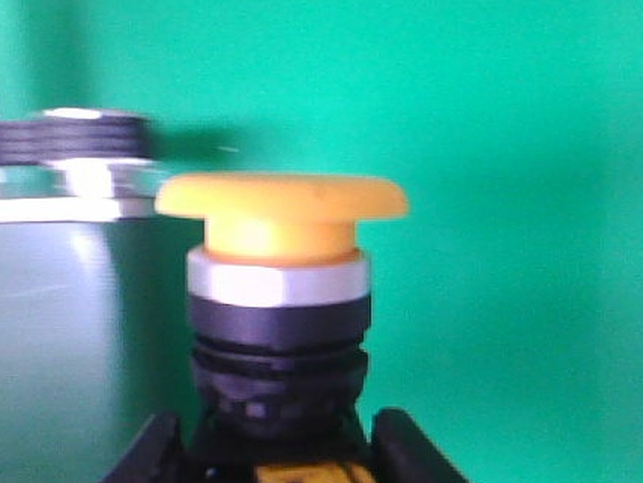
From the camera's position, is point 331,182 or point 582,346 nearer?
point 331,182

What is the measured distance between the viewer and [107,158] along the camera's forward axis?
0.179 meters

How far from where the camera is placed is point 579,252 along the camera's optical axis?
0.758 ft

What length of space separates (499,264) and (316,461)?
0.462 ft

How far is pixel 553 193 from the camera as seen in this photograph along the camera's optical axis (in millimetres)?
230

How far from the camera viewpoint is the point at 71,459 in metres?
0.182

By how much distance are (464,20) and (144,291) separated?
125mm

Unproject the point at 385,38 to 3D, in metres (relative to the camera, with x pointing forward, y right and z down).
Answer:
(0.229, 0.019, -0.061)

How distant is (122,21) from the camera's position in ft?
0.735

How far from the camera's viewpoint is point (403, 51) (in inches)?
9.00

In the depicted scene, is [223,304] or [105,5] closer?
[223,304]

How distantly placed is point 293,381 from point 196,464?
1.8 cm

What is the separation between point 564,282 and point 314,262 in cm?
14.9

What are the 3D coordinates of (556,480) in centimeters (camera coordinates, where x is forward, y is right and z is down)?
(23.5, 7.3, 7.5)

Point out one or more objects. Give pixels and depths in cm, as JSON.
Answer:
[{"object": "green conveyor belt", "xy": [552, 226], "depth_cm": 23.1}, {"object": "button", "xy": [284, 220], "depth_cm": 10.0}]

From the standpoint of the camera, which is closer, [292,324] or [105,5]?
[292,324]

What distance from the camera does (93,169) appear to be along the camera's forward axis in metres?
0.179

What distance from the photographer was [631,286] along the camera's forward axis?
9.12 inches
